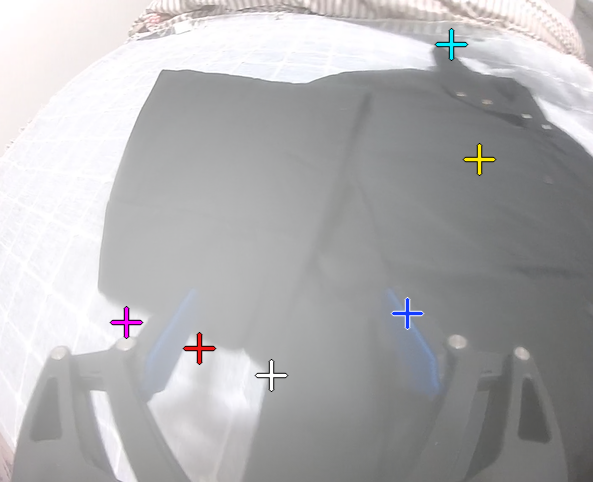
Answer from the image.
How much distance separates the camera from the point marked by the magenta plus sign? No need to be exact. 15 cm
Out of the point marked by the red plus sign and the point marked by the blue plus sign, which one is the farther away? the point marked by the red plus sign
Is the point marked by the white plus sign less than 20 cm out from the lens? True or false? true
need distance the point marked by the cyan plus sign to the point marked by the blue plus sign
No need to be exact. 67 cm
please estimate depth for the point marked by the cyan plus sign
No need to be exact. 40 cm
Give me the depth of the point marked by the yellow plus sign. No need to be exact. 20 cm
